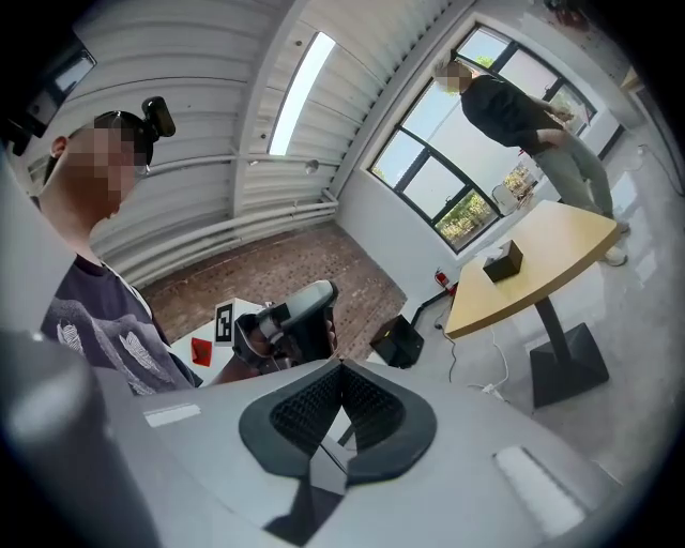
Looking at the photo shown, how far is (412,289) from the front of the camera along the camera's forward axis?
286.5 centimetres

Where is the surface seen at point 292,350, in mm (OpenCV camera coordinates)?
(-67, 100, 202)

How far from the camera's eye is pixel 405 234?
2.592 meters

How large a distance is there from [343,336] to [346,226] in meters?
2.147

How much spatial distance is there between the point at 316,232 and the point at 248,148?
5.601 feet

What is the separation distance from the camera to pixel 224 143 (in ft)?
3.567

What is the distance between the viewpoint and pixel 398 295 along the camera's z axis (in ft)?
9.312

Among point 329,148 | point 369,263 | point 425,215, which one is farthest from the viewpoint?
point 369,263

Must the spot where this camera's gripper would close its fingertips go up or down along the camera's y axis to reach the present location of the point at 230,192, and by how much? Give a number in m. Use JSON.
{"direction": "up", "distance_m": 1.006}

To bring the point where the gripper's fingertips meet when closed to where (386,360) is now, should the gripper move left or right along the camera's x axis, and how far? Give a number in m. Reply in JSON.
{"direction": "right", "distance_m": 0.549}

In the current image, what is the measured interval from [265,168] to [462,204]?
2.835m

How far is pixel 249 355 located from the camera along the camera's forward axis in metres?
0.170

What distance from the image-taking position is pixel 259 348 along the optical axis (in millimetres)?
180

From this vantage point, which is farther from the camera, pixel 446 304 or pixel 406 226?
pixel 406 226

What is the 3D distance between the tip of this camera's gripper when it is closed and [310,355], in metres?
0.119

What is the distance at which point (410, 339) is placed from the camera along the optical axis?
1793 mm

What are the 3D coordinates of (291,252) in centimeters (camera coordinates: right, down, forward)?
(-73.6, -34.5, 226.1)

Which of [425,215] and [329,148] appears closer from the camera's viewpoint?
[329,148]

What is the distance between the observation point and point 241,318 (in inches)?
7.16

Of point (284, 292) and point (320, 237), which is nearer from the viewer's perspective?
point (284, 292)

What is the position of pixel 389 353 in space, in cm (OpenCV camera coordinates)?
(54.4, 91.7, 177.2)

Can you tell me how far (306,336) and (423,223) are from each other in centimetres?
266.9

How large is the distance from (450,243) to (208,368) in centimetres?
322.8

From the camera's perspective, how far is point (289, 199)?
2.415 m

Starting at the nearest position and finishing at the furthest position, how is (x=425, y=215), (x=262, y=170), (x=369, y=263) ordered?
(x=262, y=170)
(x=425, y=215)
(x=369, y=263)

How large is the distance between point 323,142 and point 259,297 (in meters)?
2.223

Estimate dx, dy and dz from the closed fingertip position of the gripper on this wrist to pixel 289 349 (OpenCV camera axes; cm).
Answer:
(-6.5, 4.6, 9.5)
